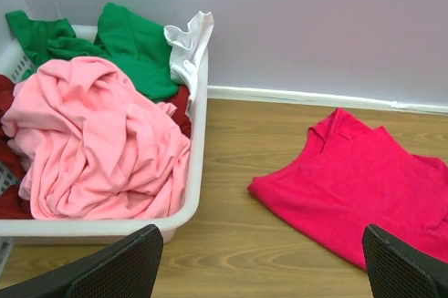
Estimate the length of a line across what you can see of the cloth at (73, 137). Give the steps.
True size ≈ 18.9 cm
Endpoints: (12, 137), (184, 137)
Size in pixels = 184 − 12 = 172 px
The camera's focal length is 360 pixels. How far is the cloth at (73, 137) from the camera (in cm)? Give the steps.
Distance = focal length × true size / size in pixels = 360 × 18.9 / 172 = 39.6 cm
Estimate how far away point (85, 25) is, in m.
0.535
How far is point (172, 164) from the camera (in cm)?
40.6
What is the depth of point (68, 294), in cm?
8.4
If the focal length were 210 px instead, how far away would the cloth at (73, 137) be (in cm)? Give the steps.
Distance = focal length × true size / size in pixels = 210 × 18.9 / 172 = 23.1 cm
